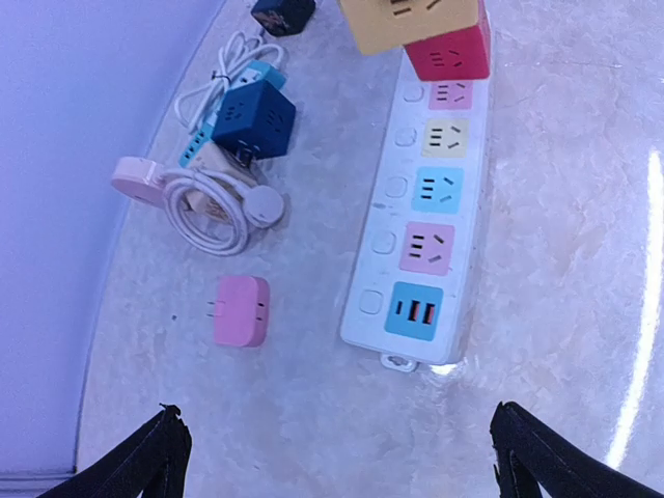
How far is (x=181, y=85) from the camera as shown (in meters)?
0.547

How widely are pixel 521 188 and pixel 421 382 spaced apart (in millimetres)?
157

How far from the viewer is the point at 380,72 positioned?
33.6 cm

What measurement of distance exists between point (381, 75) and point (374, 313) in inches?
9.26

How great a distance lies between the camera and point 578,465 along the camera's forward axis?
5.5cm

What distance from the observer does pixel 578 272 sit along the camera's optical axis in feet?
0.679

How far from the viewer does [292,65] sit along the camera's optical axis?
0.407 m

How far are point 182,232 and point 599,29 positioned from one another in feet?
1.509

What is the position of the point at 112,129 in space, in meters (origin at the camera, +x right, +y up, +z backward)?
(-0.361, 0.197, -0.503)

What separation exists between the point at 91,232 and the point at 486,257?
56.2 centimetres

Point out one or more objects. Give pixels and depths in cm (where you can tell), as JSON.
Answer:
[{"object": "coiled pink cord", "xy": [208, 208]}, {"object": "dark blue cube", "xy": [254, 116], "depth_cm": 32.1}, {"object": "small pink plug", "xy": [243, 309], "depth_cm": 31.8}]

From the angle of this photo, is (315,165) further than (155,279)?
No

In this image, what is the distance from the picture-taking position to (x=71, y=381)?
0.485 meters

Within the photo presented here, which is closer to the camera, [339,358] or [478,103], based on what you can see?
[478,103]

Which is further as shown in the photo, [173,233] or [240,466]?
[173,233]

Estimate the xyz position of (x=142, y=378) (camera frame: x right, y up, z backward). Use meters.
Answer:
(-0.237, -0.159, -0.394)

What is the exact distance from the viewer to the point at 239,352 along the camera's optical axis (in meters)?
0.329

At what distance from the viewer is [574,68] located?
0.237 meters
